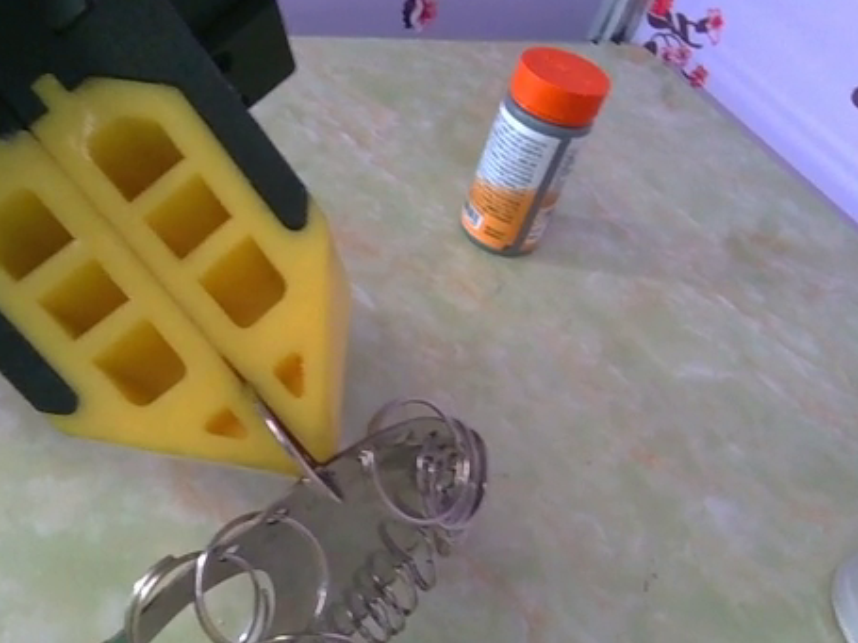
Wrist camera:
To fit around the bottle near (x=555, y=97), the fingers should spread 5 centimeters.
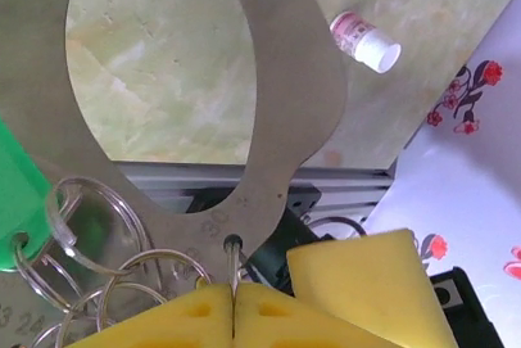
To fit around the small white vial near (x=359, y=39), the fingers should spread 3 centimeters.
